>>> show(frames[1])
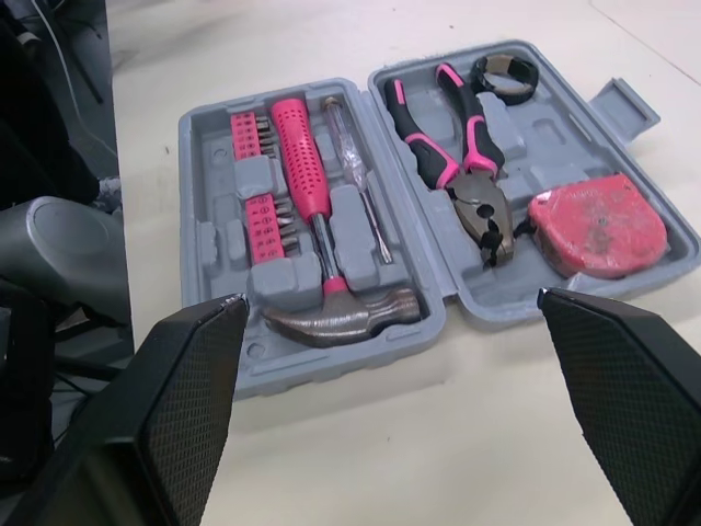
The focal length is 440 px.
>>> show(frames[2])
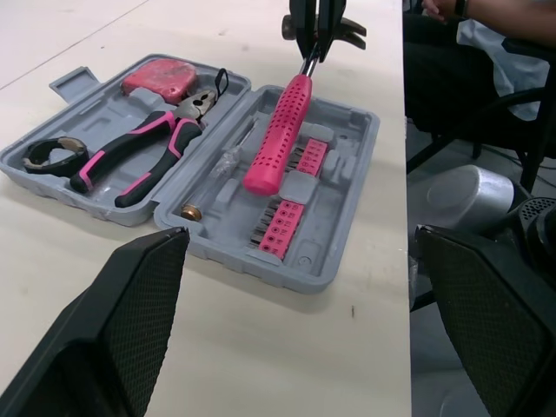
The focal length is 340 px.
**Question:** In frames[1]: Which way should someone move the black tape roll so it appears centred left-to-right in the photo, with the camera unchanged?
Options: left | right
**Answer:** left

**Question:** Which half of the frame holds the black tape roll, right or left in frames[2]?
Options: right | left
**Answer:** left

